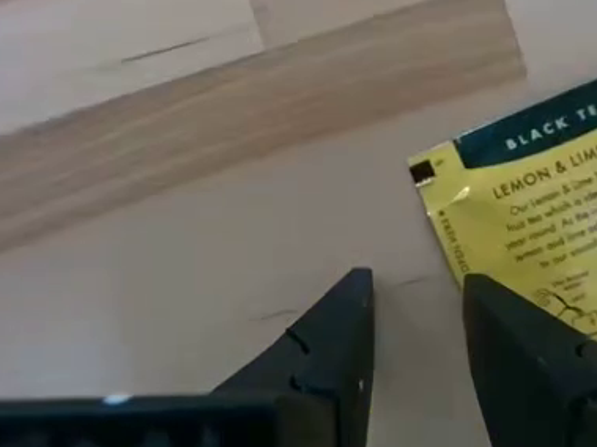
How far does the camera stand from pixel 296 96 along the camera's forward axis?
0.355ft

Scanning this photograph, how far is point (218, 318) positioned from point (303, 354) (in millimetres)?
46

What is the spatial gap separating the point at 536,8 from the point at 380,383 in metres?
0.088

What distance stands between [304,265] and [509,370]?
1.90 inches

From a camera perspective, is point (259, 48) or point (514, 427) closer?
point (514, 427)

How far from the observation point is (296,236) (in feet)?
0.361

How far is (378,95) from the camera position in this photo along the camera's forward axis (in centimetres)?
10.7

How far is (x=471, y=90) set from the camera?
0.104m

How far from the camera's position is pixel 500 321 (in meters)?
0.079

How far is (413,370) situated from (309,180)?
0.153 feet

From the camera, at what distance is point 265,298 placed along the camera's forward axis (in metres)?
0.111

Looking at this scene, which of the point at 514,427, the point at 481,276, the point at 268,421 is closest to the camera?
the point at 268,421

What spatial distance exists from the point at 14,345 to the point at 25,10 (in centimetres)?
7.0

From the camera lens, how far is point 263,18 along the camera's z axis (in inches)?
4.26

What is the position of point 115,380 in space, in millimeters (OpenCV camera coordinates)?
(-38, 33, 116)

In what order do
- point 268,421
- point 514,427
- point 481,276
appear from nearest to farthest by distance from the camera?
1. point 268,421
2. point 514,427
3. point 481,276

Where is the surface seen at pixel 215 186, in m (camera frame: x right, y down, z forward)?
(-0.017, -0.008, 0.111)

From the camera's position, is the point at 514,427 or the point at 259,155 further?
the point at 259,155

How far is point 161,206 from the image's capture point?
11.3cm

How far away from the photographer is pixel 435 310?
108mm

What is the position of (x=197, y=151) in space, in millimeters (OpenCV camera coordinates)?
(-21, -15, 111)

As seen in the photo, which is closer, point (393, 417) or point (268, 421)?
point (268, 421)

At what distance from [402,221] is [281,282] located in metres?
0.029
